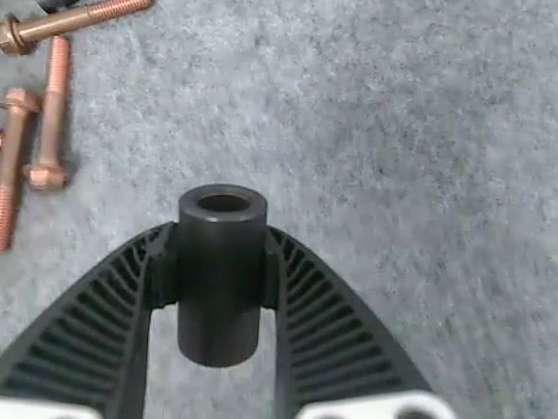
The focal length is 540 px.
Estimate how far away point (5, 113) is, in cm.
26.5
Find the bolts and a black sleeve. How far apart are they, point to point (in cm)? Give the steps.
Bolts: pixel (48, 109), depth ≈ 25.1 cm
Black sleeve: pixel (220, 277), depth ≈ 11.3 cm
Difference across the image ≈ 9.9 cm
Depth difference = 25.1 - 11.3 = 13.8 cm
Straight-line distance = √(difference across the image² + depth difference²) = √(9.9² + 13.8²) = 17.0 cm
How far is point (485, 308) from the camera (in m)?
0.218
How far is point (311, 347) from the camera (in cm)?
9.0
